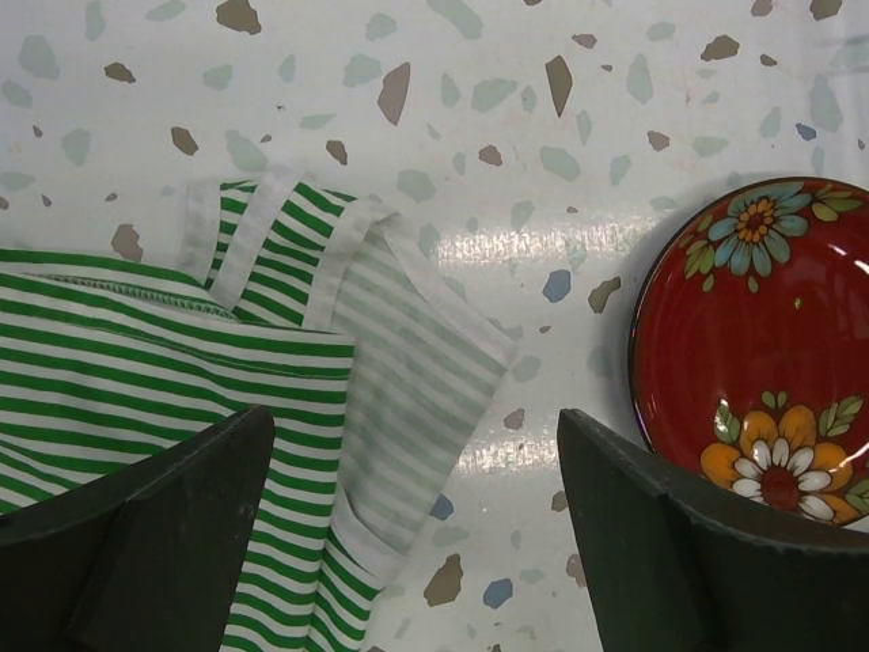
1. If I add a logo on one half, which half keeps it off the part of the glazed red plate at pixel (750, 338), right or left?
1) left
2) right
1)
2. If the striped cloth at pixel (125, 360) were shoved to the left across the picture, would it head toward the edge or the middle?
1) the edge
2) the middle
1)
